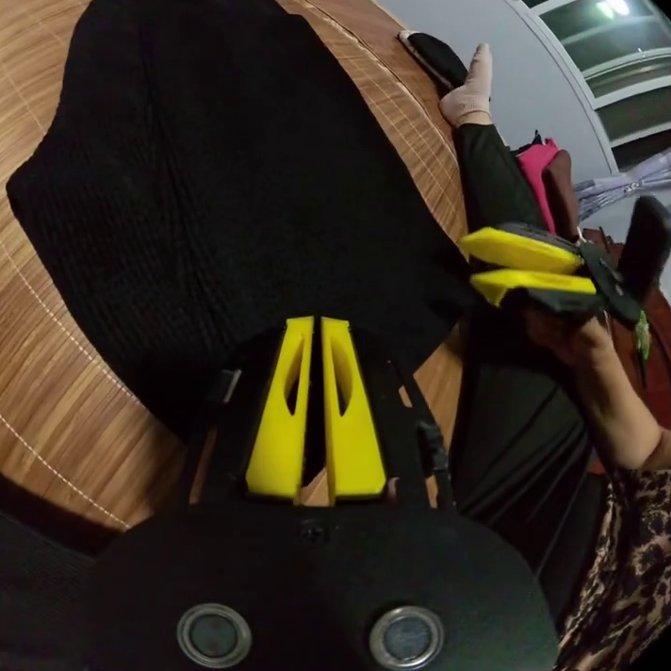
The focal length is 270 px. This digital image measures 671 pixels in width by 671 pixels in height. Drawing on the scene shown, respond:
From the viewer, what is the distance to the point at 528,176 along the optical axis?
19.86 inches

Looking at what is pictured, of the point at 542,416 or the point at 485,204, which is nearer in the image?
the point at 542,416

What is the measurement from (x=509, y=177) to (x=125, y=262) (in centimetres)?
65.1

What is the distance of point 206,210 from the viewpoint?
16.2 cm

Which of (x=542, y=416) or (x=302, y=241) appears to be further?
(x=542, y=416)

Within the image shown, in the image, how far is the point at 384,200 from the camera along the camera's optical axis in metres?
0.28

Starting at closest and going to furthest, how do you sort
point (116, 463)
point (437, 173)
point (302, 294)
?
1. point (116, 463)
2. point (302, 294)
3. point (437, 173)

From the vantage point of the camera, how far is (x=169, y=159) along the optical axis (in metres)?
0.14

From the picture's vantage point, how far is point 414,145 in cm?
38.2

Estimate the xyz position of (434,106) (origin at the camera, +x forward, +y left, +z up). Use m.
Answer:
(0.510, -0.275, 0.588)

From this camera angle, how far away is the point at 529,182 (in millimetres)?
508

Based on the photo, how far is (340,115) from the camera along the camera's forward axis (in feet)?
0.80

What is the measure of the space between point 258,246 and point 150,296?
86 mm

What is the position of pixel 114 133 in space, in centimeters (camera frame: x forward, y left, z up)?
(11.4, 15.9, 14.9)

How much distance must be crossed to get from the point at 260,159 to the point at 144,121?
0.341 feet

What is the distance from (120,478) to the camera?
12.3 centimetres

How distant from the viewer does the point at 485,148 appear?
45.8cm

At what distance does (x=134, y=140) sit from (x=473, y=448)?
506 mm

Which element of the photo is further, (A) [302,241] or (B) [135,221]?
(A) [302,241]

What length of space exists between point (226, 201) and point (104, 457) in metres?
0.20

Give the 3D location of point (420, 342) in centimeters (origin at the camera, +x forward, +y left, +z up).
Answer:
(29.3, -9.6, -0.8)

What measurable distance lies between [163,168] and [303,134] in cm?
14.1

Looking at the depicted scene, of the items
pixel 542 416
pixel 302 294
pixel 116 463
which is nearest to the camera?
pixel 116 463
